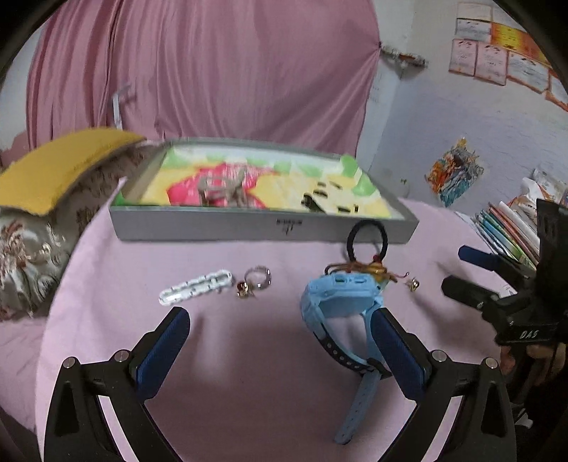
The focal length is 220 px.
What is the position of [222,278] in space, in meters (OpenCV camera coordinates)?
(-0.044, 0.023, 0.159)

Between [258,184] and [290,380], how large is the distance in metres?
0.245

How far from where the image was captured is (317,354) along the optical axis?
0.133 m

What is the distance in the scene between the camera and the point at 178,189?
0.246 m

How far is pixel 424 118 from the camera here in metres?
0.929

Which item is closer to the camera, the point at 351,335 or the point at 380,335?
the point at 380,335

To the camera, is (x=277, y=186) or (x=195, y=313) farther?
(x=277, y=186)

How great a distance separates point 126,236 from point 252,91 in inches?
46.42

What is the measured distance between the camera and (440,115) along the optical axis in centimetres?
80.3

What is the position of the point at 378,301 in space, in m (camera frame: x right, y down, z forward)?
(0.068, 0.037, 0.138)

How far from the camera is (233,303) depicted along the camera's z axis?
5.93 inches

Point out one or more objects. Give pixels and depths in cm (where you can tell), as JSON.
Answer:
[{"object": "silver ring", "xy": [258, 277]}, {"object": "small gold earring", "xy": [243, 289], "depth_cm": 15.4}, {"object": "pink sheet", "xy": [248, 355], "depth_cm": 12.3}, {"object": "shallow grey tray", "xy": [227, 225], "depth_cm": 18.1}, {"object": "blue watch", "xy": [337, 302], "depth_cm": 13.5}, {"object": "black hair tie", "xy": [367, 241]}]

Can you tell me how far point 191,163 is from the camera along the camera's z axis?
31.8 centimetres

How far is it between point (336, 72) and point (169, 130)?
105.3cm

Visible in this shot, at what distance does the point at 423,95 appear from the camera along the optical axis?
0.876 metres

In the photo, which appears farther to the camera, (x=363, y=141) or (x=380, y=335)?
(x=363, y=141)

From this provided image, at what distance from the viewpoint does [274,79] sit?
0.941 meters

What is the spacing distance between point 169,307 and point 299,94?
1.289 metres
